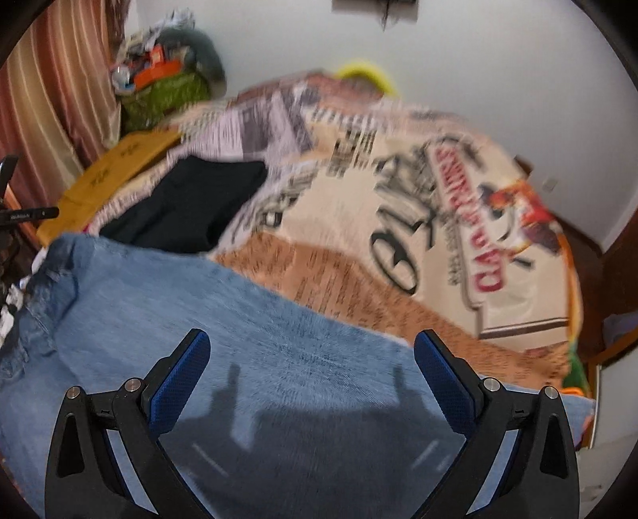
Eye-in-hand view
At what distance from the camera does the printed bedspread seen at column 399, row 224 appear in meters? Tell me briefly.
It's 0.232 metres away.
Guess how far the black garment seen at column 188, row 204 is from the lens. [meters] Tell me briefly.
I'd say 0.341 metres.
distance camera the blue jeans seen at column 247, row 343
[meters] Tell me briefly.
About 0.156 metres.
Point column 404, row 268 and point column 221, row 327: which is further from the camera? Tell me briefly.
It's point column 404, row 268.
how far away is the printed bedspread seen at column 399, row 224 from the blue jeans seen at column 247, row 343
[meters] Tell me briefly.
I'd say 0.177 metres.
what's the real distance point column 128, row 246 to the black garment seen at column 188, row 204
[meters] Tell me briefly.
Roughly 0.116 metres in a straight line.
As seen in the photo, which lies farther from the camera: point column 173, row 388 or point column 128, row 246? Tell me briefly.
That would be point column 128, row 246.
